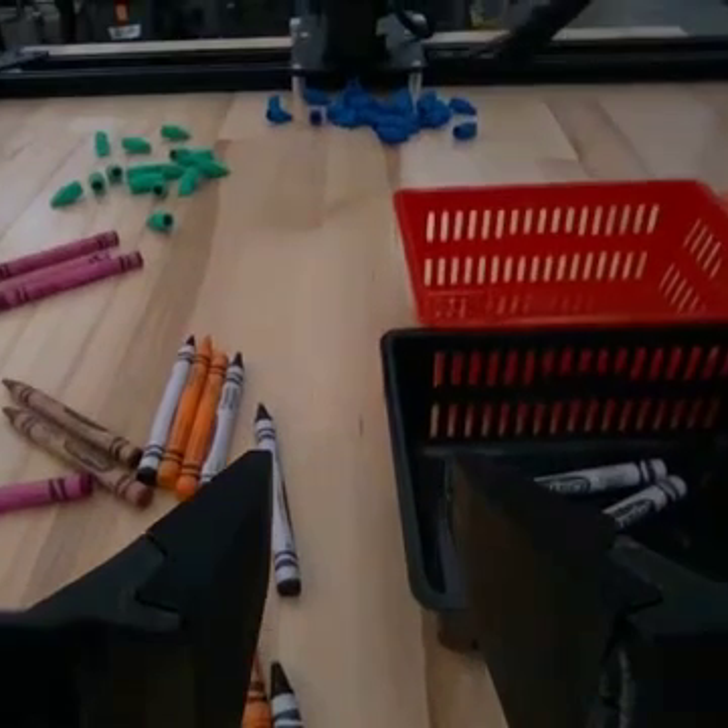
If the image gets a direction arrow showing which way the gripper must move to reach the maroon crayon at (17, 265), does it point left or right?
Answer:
Left.
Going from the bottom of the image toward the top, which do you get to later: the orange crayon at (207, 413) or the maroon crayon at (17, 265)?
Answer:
The maroon crayon.
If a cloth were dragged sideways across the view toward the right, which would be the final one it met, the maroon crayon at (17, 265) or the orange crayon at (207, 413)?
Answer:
The orange crayon.
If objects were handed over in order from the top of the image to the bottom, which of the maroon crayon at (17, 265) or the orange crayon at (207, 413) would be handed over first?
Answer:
The maroon crayon.
